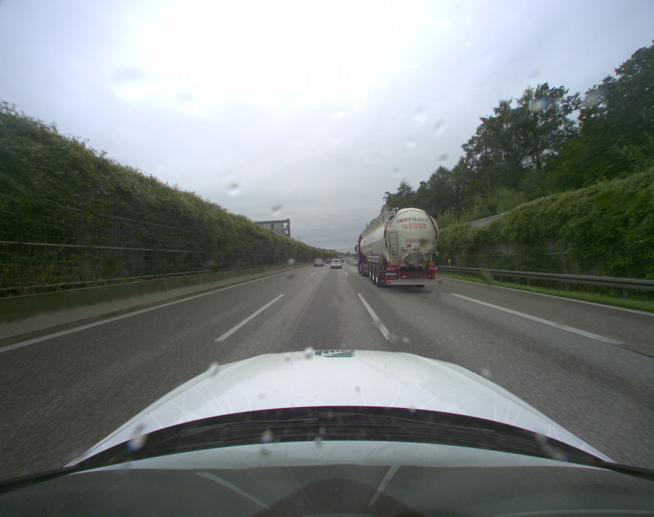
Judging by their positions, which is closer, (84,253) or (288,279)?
(84,253)

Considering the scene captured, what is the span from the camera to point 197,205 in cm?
1220

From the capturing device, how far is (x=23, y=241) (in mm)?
5588

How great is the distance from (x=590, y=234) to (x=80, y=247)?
1844 cm

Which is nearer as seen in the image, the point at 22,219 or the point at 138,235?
the point at 22,219

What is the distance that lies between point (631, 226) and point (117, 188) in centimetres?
1798

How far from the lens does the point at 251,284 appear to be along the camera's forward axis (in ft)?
48.9

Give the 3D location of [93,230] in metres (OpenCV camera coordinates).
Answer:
(-7.25, -0.80, 7.47)

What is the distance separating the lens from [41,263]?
5959 millimetres

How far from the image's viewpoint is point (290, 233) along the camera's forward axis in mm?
42102

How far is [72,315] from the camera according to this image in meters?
5.80

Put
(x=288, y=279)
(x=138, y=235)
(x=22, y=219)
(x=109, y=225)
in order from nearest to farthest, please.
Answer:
(x=22, y=219), (x=109, y=225), (x=138, y=235), (x=288, y=279)

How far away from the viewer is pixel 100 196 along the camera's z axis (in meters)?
7.52

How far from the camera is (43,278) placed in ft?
18.1

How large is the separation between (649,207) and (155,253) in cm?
1785

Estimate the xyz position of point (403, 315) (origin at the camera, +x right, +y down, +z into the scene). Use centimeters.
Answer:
(190, 153, 652)

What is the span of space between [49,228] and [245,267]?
12676 mm

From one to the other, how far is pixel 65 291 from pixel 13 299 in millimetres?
945

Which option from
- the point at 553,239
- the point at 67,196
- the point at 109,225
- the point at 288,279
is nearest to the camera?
the point at 67,196

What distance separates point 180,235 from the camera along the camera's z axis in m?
11.3

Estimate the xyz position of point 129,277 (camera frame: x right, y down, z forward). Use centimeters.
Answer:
(-700, 70, 847)

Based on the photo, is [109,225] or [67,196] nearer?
[67,196]

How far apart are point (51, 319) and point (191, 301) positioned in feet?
12.3
